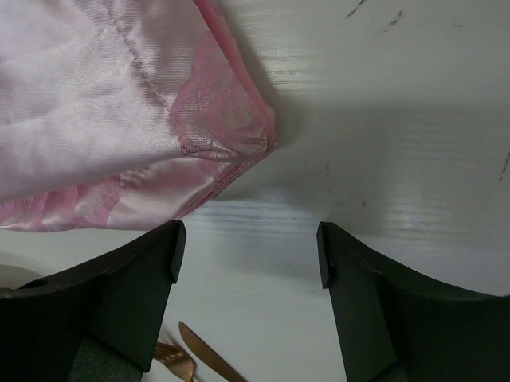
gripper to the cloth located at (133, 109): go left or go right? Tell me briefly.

From what I can see, left.

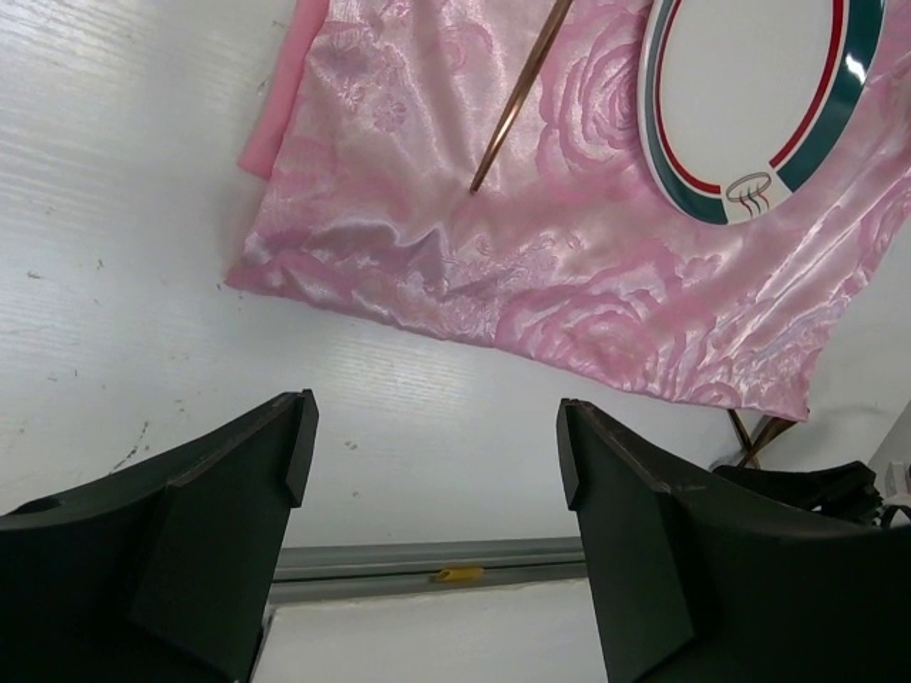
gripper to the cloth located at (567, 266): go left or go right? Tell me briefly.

From what I can see, right.

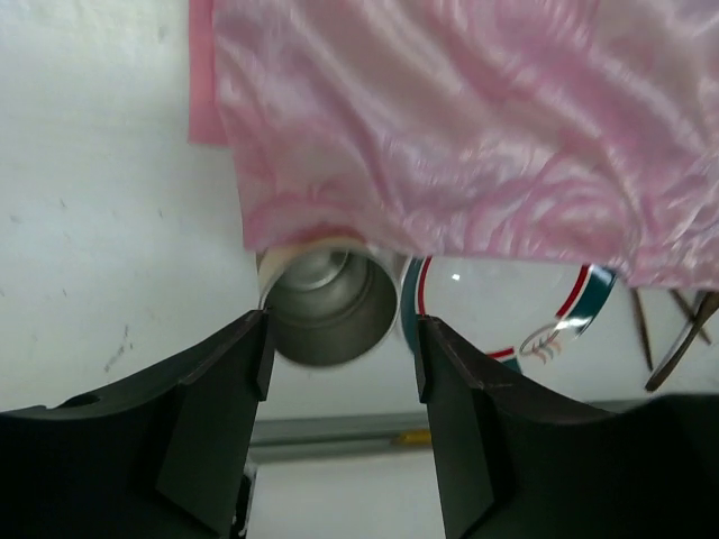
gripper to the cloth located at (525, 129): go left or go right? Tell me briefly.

From what I can see, right.

